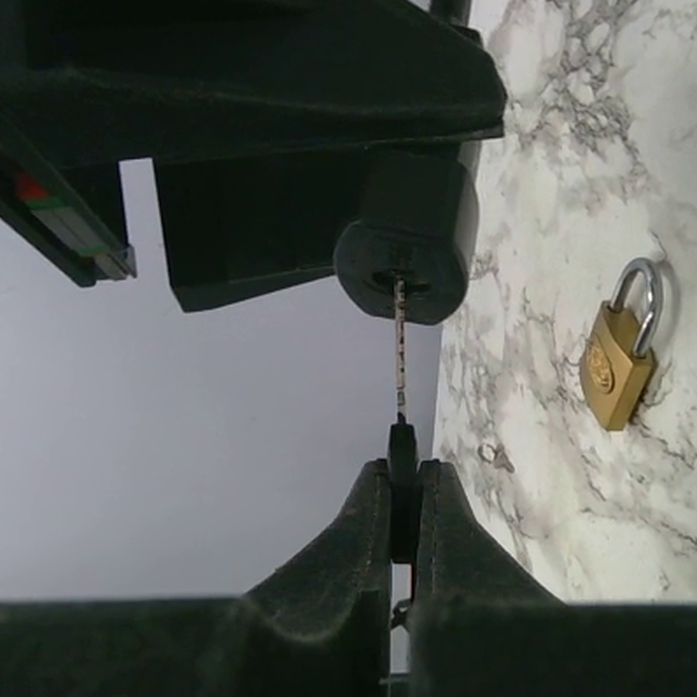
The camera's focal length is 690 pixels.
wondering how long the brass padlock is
About 58 mm, I think.
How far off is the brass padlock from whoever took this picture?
231 mm or so.
